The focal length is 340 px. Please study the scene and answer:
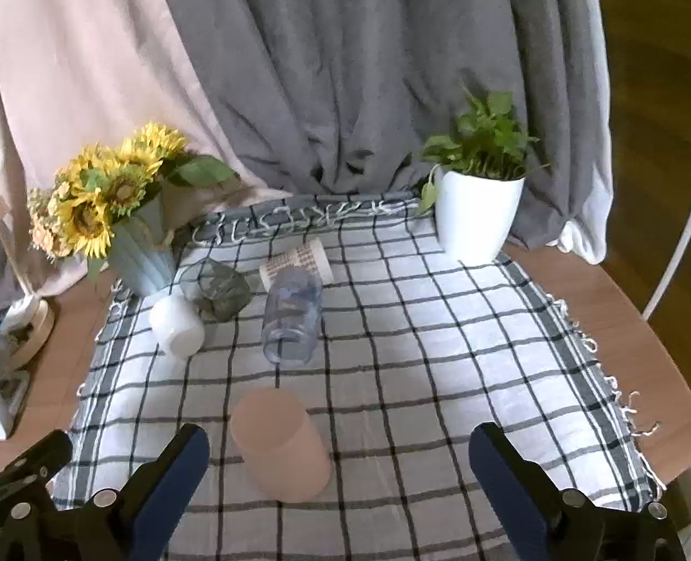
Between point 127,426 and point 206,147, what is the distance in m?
0.47

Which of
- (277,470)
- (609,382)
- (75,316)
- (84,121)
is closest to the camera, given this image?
(277,470)

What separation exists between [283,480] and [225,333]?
25.5 centimetres

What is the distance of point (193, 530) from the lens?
239 millimetres

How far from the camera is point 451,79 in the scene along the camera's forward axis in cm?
48.3

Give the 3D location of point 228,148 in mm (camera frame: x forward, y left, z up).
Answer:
(615, 227, 267)

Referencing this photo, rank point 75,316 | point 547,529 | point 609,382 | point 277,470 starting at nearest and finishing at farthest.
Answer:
point 547,529
point 277,470
point 609,382
point 75,316

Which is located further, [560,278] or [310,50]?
[560,278]

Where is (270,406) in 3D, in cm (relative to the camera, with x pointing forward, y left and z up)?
(23.8, 5.6, -9.2)

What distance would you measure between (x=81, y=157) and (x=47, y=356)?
0.36 metres

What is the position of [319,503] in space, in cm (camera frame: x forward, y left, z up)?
(26.6, 2.4, -20.3)

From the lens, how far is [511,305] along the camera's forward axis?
45.2 cm

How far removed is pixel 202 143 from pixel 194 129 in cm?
3.2

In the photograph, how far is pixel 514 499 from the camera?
0.07 m

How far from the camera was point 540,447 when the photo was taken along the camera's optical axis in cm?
28.4

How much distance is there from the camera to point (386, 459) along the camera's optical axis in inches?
11.70

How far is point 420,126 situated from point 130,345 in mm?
621

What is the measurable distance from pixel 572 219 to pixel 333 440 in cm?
57.9

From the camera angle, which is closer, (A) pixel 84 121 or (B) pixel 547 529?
(B) pixel 547 529

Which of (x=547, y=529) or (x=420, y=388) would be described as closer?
(x=547, y=529)

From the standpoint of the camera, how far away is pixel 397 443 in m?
0.31

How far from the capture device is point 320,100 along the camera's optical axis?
518 millimetres

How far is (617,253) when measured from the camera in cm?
47.9
